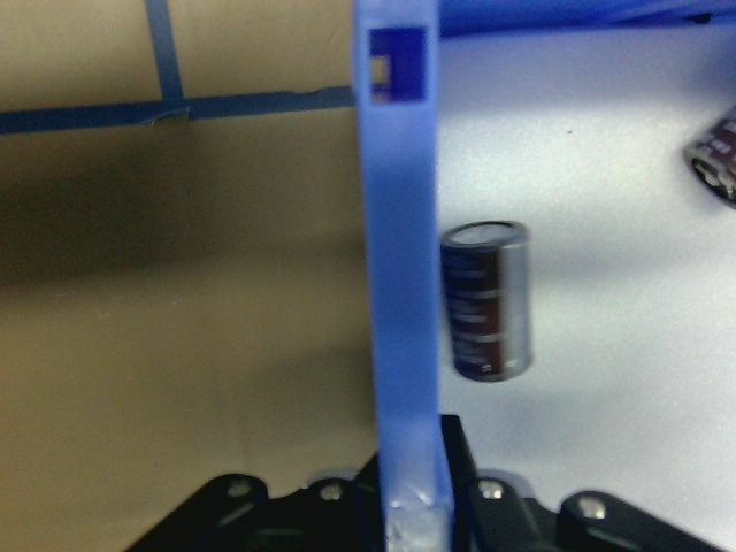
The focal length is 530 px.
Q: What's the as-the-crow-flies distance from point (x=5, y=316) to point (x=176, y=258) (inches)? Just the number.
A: 3.5
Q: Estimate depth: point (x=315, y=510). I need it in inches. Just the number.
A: 4.1
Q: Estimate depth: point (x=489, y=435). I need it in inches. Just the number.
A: 12.0
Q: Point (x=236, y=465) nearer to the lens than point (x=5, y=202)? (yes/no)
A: No.
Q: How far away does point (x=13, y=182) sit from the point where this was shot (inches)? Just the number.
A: 9.6
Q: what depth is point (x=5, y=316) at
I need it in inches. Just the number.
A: 10.3
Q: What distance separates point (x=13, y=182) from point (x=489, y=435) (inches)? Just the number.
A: 10.8
